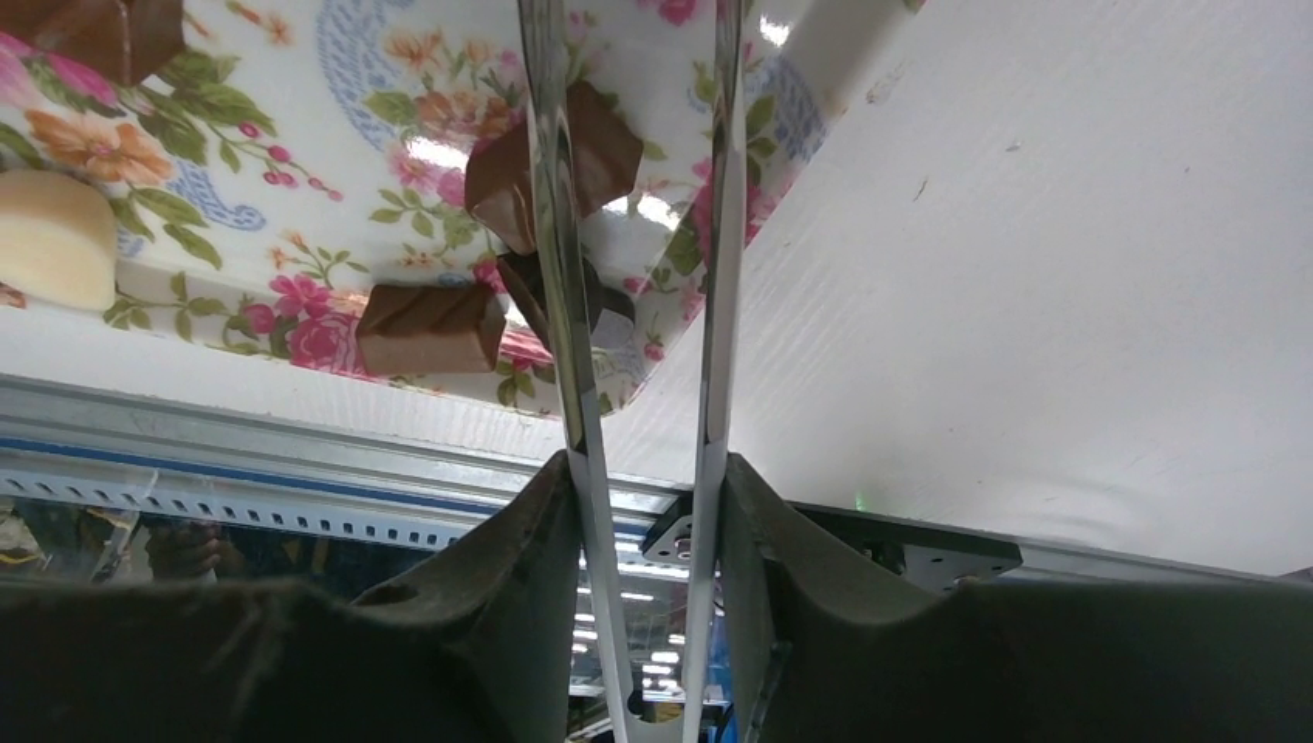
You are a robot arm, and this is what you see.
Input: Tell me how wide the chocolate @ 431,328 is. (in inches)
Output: 0.9 inches
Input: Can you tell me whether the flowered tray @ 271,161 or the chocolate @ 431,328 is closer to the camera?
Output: the flowered tray
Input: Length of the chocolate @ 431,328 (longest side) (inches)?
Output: 1.5 inches
